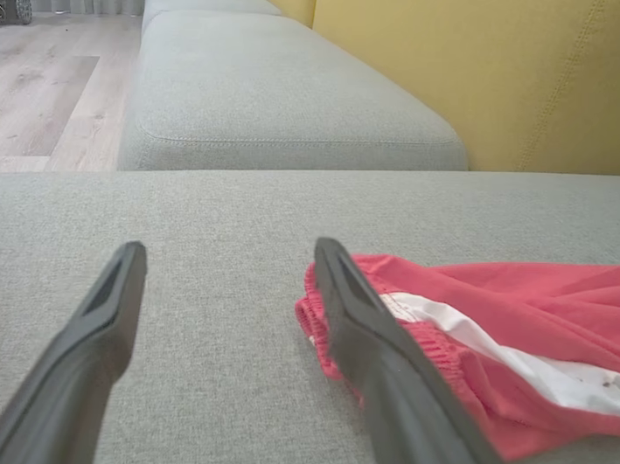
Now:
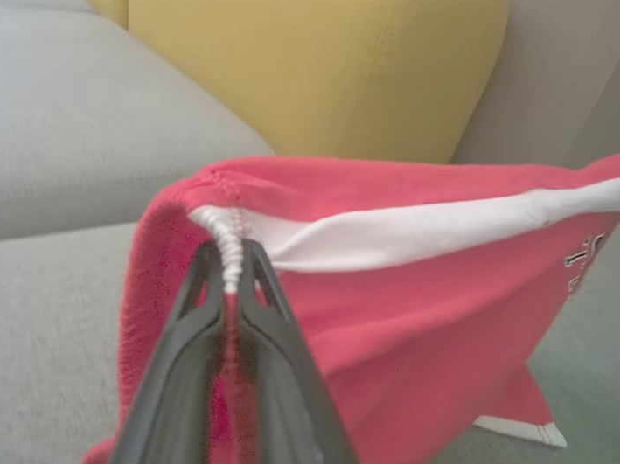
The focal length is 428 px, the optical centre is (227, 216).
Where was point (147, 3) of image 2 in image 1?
[334, 2]
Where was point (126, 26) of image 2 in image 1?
[311, 25]
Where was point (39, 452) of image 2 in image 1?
[261, 280]
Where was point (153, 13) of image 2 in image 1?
[340, 12]
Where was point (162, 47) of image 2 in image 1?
[345, 43]
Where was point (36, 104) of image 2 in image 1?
[240, 79]
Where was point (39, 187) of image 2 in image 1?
[242, 140]
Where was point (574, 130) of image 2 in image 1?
out of view
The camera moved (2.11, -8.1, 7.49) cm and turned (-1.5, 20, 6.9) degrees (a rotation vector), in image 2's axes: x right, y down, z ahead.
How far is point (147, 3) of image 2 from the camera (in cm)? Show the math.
Same point in image 1: (334, 2)
Lens distortion: small
With the camera's turn undone = (334, 2) rotated by (1.5, -20, -6.9) degrees = (156, -11)
Parallax in y = -11 - 3 = -14 px
Pixels from centre = -11 - 216 = -227 px
Depth = (focal length * move down - pixels from centre * move ahead) / parallax = (428 * (-8.1) - (-227) * 7.49) / (-14) = (-3466.8 - (-1700.23)) / (-14) = -1766.57 / (-14) = 126.2 cm
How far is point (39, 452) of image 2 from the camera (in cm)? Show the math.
Same point in image 1: (261, 280)
Lens distortion: small
With the camera's turn undone = (261, 280) rotated by (1.5, -20, -6.9) degrees = (116, 275)
Parallax in y = 275 - 452 = -177 px
Pixels from centre = 275 - 216 = 59 px
Depth = (focal length * move down - pixels from centre * move ahead) / parallax = (428 * (-8.1) - 59 * 7.49) / (-177) = (-3466.8 - 441.91) / (-177) = -3908.71 / (-177) = 22.1 cm
